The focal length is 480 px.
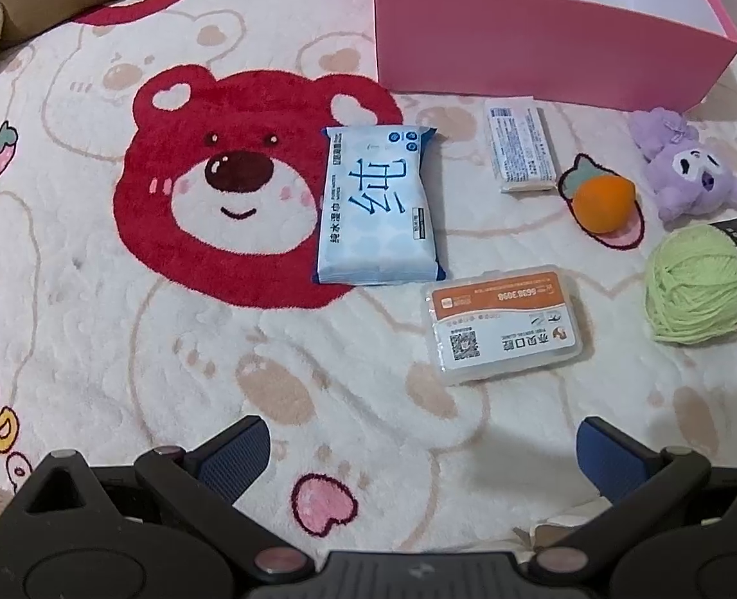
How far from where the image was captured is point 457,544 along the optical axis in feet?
0.824

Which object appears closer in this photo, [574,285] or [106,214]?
[574,285]

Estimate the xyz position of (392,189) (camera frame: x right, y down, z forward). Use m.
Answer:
(0.015, -0.073, 0.313)

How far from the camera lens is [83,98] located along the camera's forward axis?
0.385 meters

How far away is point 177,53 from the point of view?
1.288 feet

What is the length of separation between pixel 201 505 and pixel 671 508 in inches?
3.16

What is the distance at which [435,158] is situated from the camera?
0.344 meters

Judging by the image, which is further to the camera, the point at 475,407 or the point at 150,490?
the point at 475,407

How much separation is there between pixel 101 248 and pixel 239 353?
5.78 inches

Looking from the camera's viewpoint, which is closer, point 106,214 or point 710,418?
point 710,418

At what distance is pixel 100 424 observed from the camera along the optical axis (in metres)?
0.274

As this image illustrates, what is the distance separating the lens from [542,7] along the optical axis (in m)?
0.261

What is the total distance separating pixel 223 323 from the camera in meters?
0.302

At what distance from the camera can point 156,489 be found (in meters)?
0.077

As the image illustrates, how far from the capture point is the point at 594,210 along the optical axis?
29.8 cm

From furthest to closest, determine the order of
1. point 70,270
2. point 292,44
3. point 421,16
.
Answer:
point 292,44 → point 70,270 → point 421,16

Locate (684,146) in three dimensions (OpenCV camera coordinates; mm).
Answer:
(239, -122, 299)

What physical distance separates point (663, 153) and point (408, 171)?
20.0 centimetres

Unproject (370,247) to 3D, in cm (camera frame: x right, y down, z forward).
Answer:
(0.1, -3.3, 30.5)

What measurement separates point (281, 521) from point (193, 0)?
1.621ft

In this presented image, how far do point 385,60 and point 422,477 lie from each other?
290mm

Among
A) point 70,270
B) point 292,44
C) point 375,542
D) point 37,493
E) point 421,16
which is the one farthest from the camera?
point 292,44

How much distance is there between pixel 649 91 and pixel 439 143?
184 mm
